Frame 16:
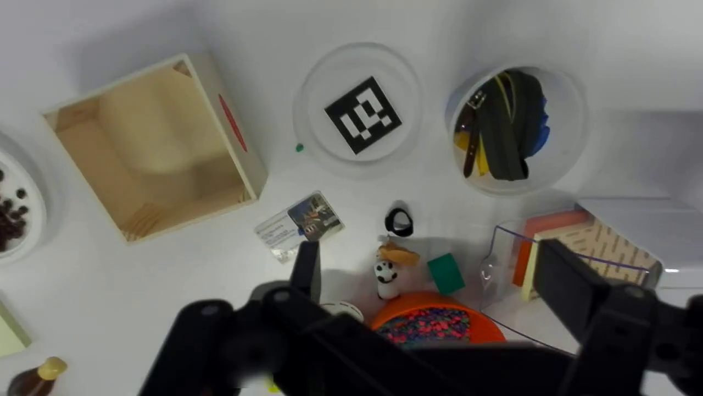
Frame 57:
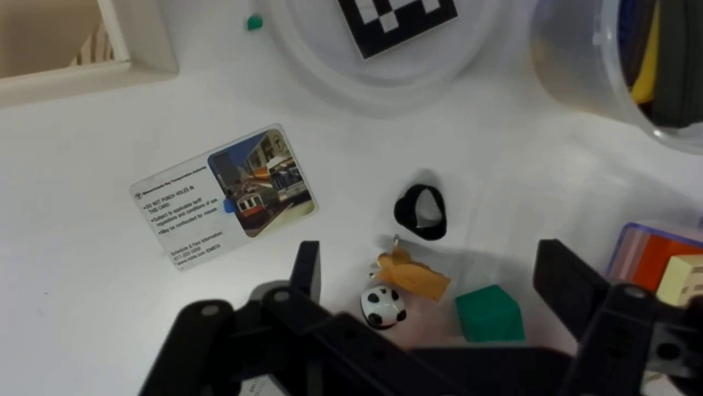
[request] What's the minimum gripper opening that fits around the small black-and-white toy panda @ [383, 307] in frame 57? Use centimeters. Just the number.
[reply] 2.4
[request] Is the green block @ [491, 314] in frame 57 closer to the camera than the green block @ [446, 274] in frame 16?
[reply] Yes
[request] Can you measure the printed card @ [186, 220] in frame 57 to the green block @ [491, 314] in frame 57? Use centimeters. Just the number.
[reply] 17.7
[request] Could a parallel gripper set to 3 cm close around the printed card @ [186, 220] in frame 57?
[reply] No
